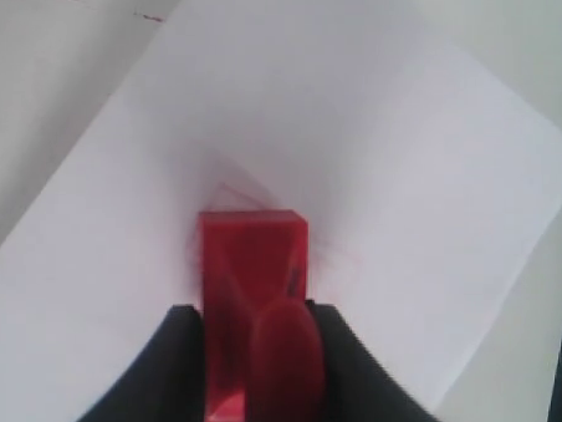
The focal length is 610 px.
- camera depth of the point at (547,405): 11 inches
- depth of the point at (107,106): 6 inches
- farther object (the point at (331,118) | the point at (506,285)): The point at (506,285)
- camera depth of the point at (427,351): 9 inches
- closest between the point at (522,42) and the point at (138,40): The point at (138,40)
